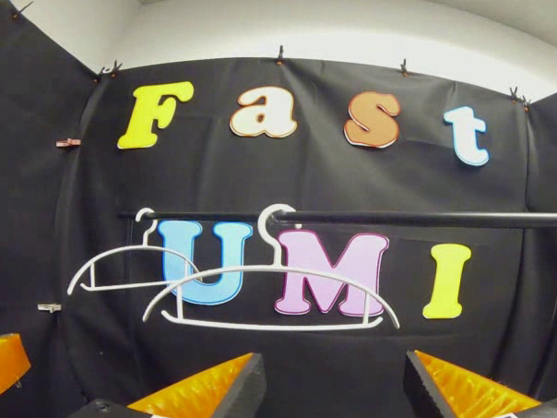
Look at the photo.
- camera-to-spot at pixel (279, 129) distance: 98.8 cm
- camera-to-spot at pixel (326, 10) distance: 129.1 cm
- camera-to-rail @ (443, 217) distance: 27.8 cm
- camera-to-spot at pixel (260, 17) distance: 124.2 cm
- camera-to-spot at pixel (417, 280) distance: 87.6 cm
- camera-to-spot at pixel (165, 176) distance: 96.1 cm
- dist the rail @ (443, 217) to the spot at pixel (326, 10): 163.3 cm
